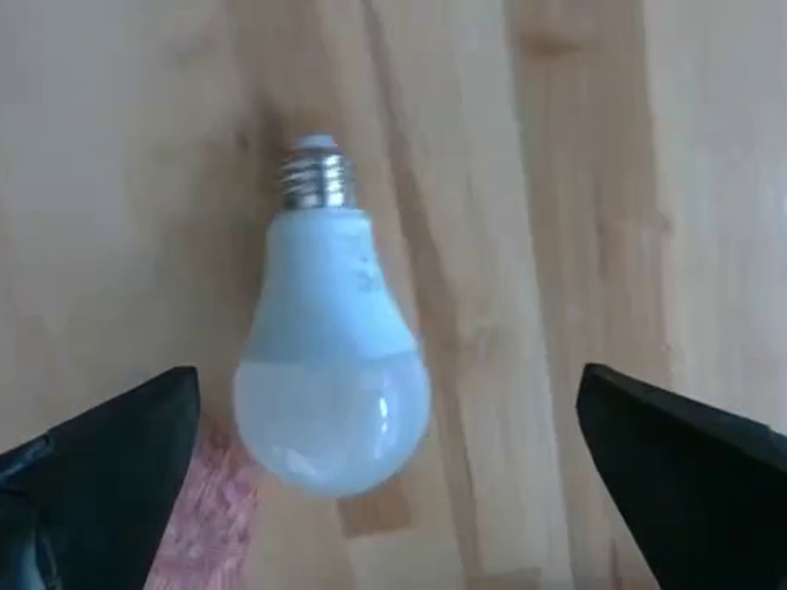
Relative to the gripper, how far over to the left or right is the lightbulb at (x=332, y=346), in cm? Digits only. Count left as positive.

1.3

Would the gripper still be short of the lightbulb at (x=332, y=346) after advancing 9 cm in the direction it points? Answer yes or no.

No

